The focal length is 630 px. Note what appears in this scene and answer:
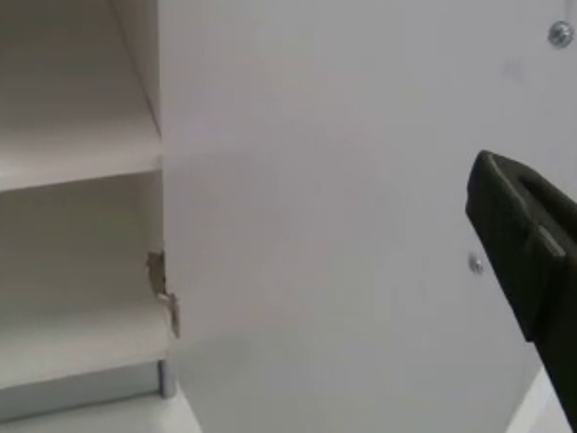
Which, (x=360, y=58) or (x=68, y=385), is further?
(x=68, y=385)

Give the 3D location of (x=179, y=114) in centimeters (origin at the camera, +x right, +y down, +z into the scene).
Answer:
(-9.5, -8.7, 52.5)

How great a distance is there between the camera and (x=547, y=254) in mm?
102

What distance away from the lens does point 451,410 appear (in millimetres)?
301

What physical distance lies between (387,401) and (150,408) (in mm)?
553

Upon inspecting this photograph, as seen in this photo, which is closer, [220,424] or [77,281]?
[220,424]

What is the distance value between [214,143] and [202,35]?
8.2 centimetres

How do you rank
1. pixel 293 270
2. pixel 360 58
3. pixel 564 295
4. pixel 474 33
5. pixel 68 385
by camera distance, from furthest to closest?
pixel 68 385
pixel 293 270
pixel 360 58
pixel 474 33
pixel 564 295

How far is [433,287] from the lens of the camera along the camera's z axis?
0.945 feet

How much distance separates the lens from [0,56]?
0.708m

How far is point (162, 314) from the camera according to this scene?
78.1 centimetres

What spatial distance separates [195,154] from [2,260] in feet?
1.408

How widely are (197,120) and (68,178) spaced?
0.161 meters

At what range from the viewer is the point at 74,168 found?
1.867 feet

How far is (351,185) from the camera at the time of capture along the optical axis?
1.061 ft

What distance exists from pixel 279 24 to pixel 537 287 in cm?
26.8

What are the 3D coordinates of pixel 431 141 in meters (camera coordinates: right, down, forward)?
(0.056, -0.031, 0.265)

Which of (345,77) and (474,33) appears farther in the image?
(345,77)

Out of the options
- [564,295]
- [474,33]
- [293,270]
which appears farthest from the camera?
[293,270]

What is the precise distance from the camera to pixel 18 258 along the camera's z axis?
800 millimetres

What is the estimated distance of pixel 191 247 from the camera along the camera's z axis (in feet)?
1.934

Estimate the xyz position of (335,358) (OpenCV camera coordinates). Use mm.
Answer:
(25, 85, 386)

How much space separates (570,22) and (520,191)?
111mm
